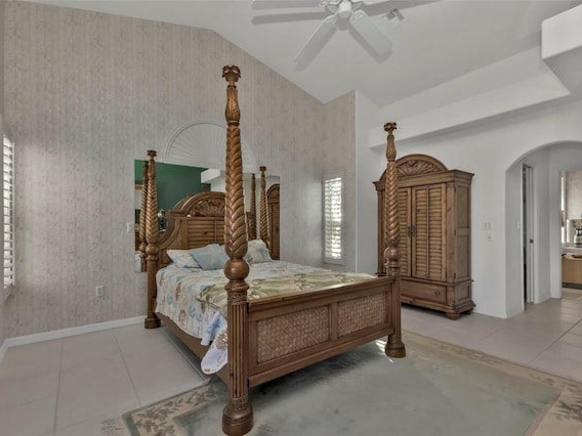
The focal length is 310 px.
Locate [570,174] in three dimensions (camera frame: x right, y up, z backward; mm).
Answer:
(7084, 1105, -8172)

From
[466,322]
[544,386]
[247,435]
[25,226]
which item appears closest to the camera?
[247,435]

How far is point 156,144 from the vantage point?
4117mm

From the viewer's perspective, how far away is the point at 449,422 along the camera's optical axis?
202cm

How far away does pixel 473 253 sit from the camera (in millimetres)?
4532

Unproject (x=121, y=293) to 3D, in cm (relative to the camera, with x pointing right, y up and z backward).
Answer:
(-215, -95, -387)

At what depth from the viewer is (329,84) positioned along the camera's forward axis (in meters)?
5.36

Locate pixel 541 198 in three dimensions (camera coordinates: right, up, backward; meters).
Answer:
(4.07, 0.32, -5.21)

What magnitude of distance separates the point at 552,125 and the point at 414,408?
3.69m

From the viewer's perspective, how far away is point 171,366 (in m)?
2.77

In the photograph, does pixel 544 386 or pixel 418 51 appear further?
pixel 418 51

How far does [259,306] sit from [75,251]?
277 centimetres

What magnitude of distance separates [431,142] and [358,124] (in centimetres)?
120

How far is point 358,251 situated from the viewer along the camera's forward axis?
5.32m

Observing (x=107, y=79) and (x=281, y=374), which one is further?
(x=107, y=79)

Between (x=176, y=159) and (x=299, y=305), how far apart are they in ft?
9.63

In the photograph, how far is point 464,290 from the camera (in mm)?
4352

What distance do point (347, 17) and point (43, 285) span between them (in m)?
4.15

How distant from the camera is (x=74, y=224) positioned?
357cm

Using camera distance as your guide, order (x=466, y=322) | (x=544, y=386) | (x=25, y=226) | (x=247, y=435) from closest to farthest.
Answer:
(x=247, y=435) → (x=544, y=386) → (x=25, y=226) → (x=466, y=322)

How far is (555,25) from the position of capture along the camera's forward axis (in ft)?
8.73

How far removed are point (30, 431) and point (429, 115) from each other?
17.7 feet
